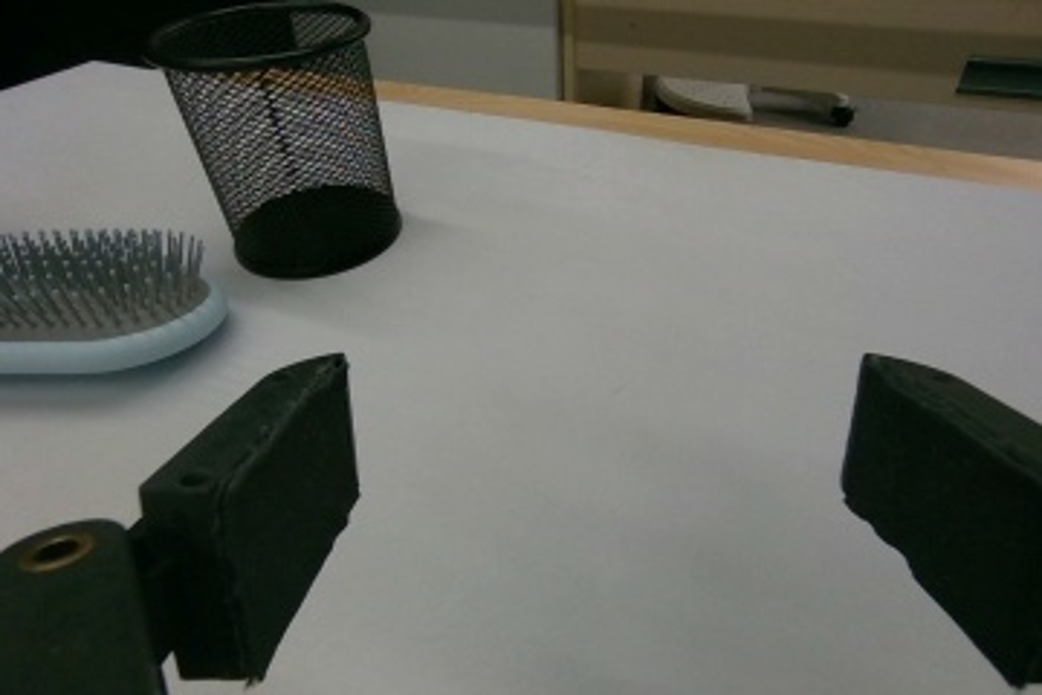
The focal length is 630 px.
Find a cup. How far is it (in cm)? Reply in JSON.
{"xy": [264, 65], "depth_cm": 22.9}
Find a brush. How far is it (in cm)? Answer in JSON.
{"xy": [56, 302], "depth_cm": 24.4}
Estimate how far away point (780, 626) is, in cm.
16.1
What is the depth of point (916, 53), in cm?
117.1
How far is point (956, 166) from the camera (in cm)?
40.8
